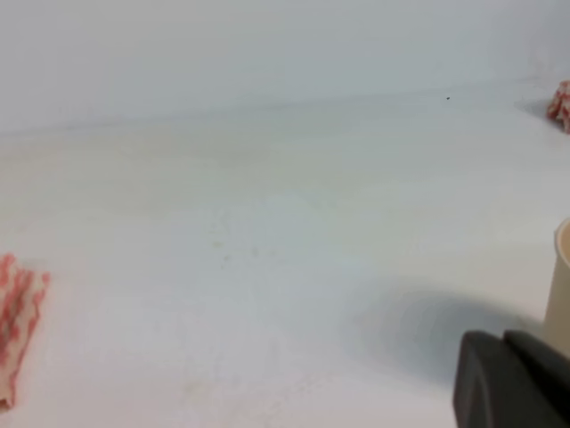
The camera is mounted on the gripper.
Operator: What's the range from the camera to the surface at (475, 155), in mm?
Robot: 546 millimeters
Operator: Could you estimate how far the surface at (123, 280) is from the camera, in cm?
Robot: 36.4 centimeters
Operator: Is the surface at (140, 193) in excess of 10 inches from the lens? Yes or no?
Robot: yes
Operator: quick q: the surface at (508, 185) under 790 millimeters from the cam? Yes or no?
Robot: yes
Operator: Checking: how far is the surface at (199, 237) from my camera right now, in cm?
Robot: 41.1 centimeters
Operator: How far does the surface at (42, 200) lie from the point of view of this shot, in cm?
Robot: 46.4 centimeters
